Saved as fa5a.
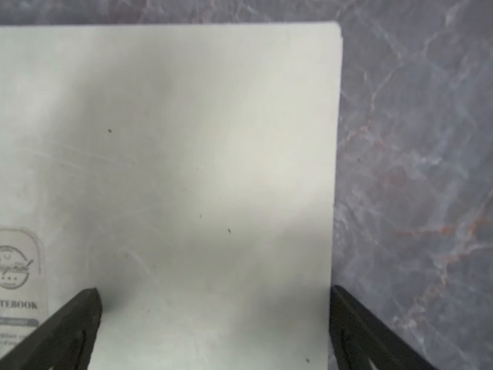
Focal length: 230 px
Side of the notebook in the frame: left.
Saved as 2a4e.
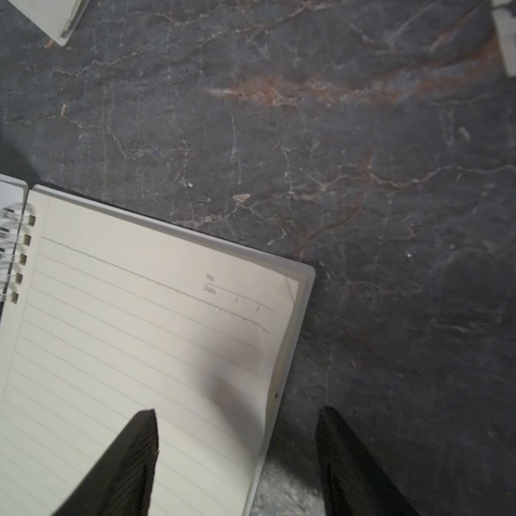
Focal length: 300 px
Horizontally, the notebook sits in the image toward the left.
